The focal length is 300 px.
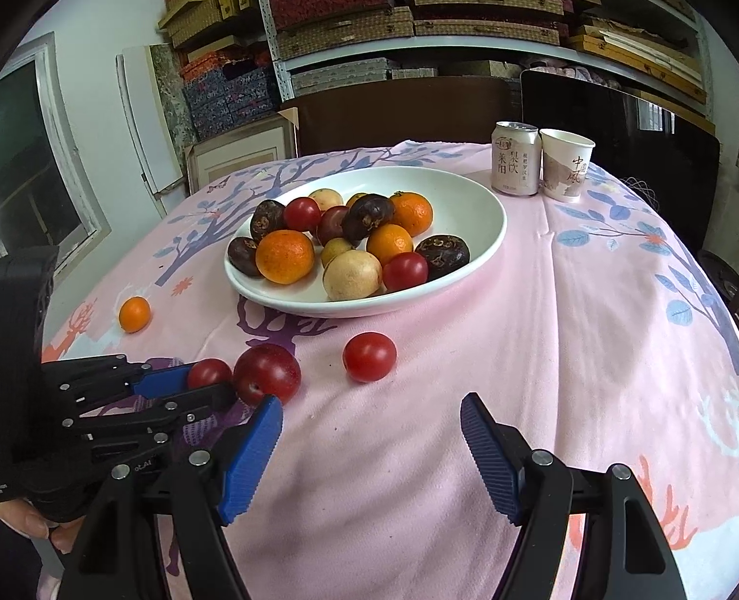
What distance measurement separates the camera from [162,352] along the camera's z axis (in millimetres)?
220

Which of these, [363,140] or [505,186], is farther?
[363,140]

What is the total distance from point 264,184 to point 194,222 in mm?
144

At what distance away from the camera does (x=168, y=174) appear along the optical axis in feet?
3.863

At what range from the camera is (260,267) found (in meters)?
0.224

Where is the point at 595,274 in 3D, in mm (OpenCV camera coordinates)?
(190, -25, 201)

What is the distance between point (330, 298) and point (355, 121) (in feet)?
3.498

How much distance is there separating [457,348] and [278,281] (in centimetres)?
14.2

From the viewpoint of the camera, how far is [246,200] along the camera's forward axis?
451 mm

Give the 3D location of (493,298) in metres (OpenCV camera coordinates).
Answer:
(0.090, -0.002, 0.205)

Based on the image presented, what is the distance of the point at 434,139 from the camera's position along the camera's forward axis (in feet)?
3.240

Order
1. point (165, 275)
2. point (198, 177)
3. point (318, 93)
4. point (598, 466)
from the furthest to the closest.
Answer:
point (198, 177) > point (318, 93) > point (165, 275) > point (598, 466)

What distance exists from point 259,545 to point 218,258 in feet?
0.984

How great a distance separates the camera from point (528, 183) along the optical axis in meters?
0.313

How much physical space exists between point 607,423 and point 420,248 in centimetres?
17.0

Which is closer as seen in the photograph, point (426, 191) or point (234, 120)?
point (426, 191)

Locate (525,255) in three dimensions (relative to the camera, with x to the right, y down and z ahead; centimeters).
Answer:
(13.6, -4.0, 23.6)

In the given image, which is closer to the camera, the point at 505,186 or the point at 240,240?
the point at 240,240

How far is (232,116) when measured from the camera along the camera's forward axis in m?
1.167

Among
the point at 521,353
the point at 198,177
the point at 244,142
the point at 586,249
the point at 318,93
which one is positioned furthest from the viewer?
the point at 198,177

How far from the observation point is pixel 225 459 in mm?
71

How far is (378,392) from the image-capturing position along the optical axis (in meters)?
0.166

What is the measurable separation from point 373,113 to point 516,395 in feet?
3.722
